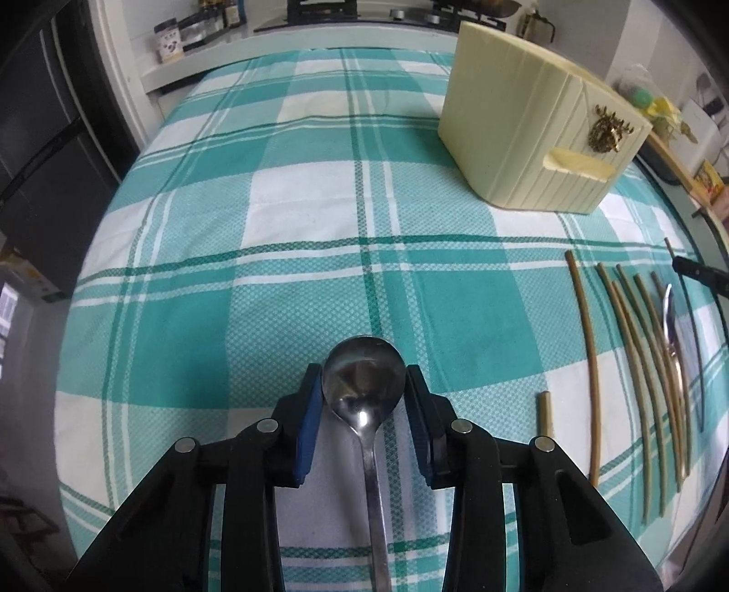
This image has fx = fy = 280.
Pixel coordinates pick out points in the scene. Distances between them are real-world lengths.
Measured point to point, the point at (424,433) and the point at (378,323) are 3.0 inches apart.
By my estimate, the point at (459,259) is 6.5 inches from the camera.
From the viewpoint of this photo, the point at (378,323) is 5.7 inches away.
Looking through the camera, the point at (586,203) is about 7.2 inches away.
Measured from the camera, the point at (563,286) is 6.3 inches away.
The point at (182,169) lies at roughly 7.9 inches from the camera.
